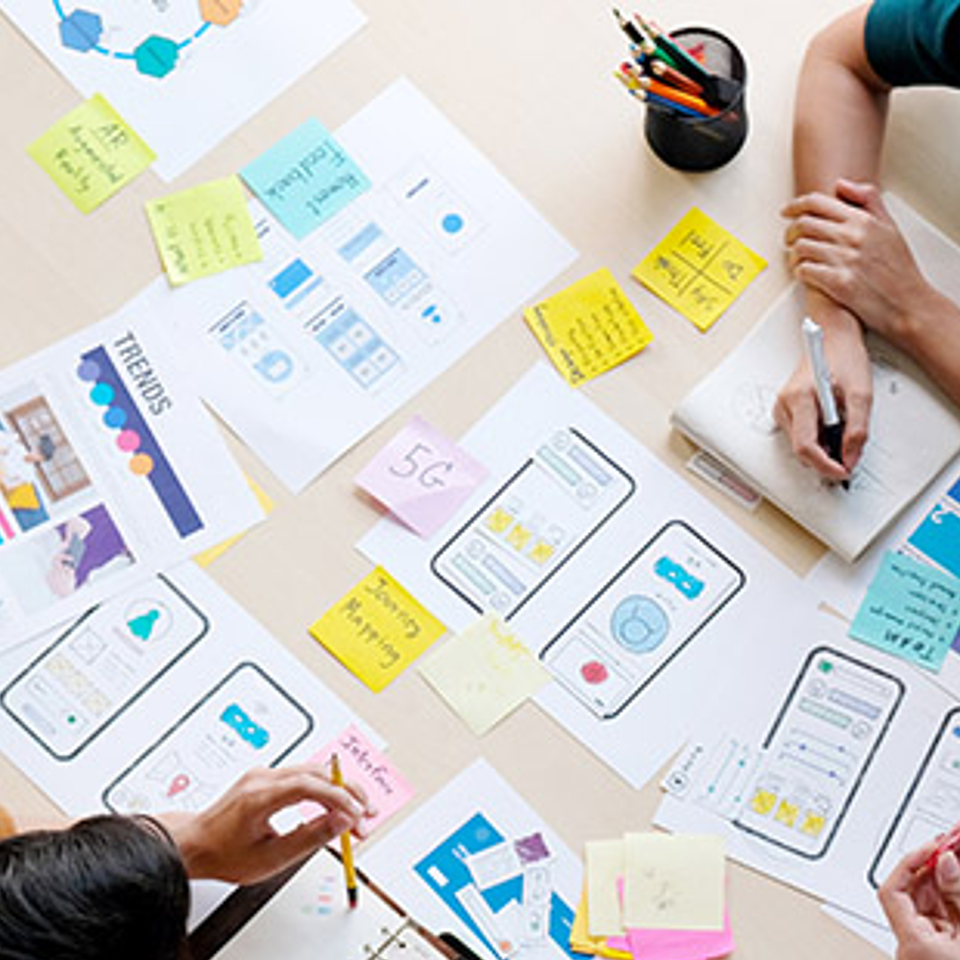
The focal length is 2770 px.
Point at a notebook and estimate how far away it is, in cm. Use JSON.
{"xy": [896, 401], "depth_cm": 195.7}
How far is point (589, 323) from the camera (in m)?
1.976
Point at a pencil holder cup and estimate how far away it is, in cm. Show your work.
Position in the image: (720, 97)
Edge pixels: (689, 171), (720, 35)
Size in pixels = sqrt((720 - 689)**2 + (171 - 35)**2) = 139 px
True size ~ 10.1 cm
Depth = focal length * true size / size in pixels = 2770 * 10.1 / 139 = 201.3 cm
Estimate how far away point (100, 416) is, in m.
1.952
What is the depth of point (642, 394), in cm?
195.9
